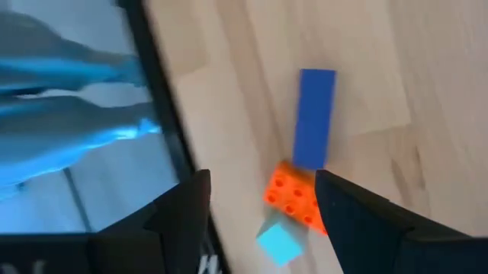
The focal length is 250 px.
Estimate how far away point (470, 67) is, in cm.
14.7
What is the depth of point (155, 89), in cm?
22.4
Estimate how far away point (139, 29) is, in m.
0.218
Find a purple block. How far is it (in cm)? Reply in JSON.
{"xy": [314, 117], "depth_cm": 17.6}
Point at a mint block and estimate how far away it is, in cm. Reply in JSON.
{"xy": [276, 243], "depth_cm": 18.9}
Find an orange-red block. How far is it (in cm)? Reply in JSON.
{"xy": [297, 193], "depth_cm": 18.2}
